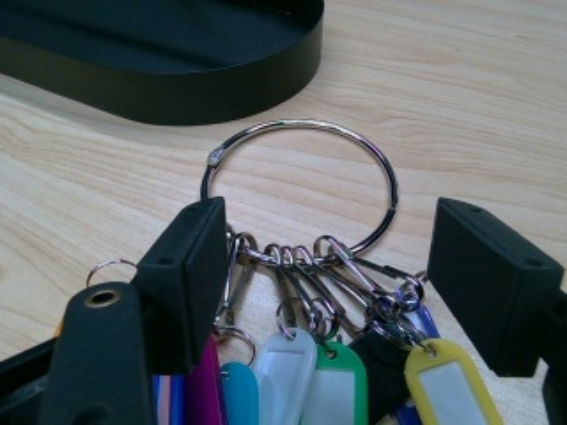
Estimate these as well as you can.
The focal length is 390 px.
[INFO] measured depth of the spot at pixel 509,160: 18.2 centimetres.
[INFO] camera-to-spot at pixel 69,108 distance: 21.2 centimetres.
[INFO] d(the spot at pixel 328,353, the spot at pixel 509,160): 13.5 centimetres.
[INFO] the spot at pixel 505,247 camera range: 7.2 centimetres.
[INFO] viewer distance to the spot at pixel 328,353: 11.5 centimetres.
